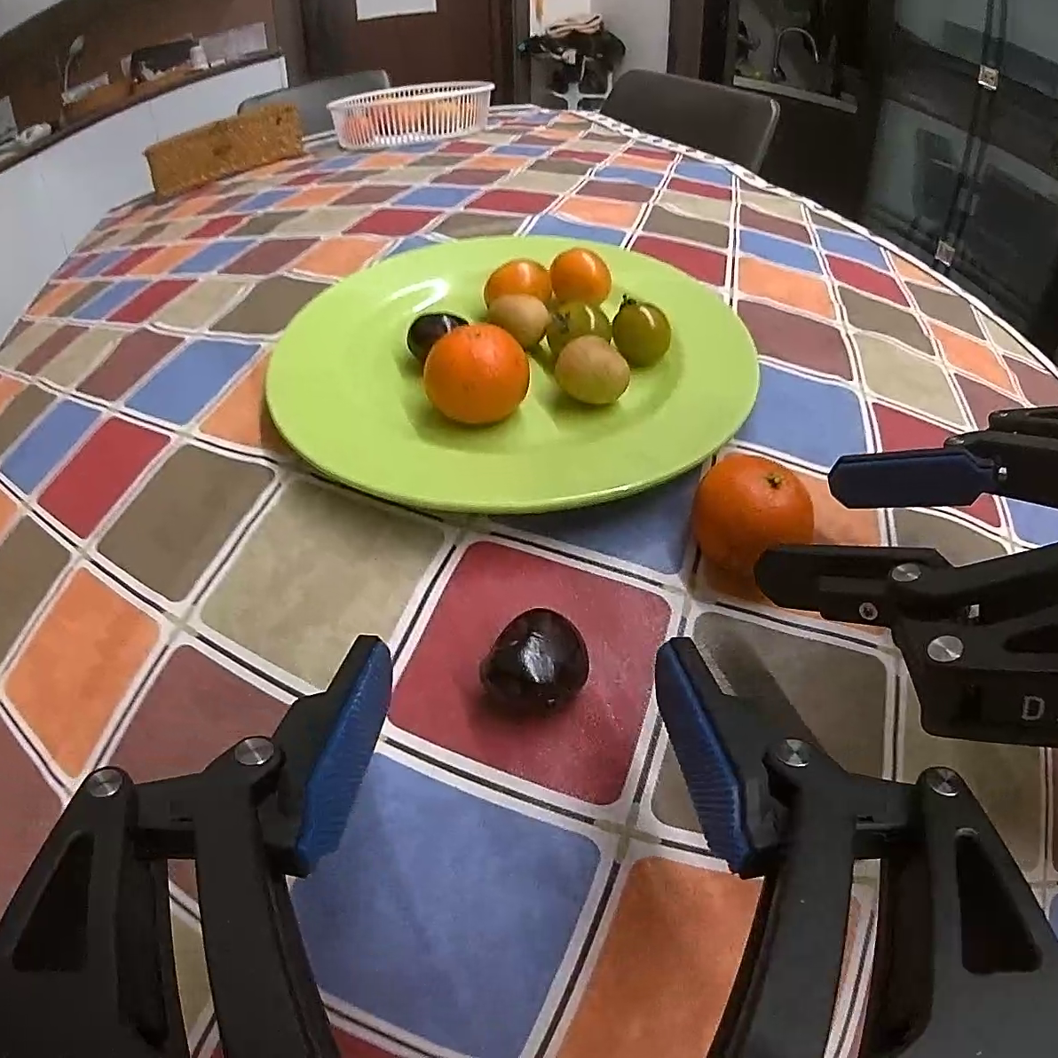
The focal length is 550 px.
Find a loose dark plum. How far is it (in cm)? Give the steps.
Position in the image: (534, 661)
Edge pixels: (505, 710), (570, 621)
Apparent span = √((570 - 505)² + (710 - 621)²) = 110 px
True span ≈ 2.8 cm
Distance = focal length · true span / apparent span = 550 · 2.8 / 110 = 14.0 cm
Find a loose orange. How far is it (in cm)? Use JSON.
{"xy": [752, 509], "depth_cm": 15.0}
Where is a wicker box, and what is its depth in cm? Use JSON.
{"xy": [224, 149], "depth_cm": 60.3}
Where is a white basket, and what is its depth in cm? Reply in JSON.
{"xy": [410, 111], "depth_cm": 60.3}
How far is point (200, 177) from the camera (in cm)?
61.3
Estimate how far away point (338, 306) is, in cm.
25.6
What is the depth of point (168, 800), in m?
0.06
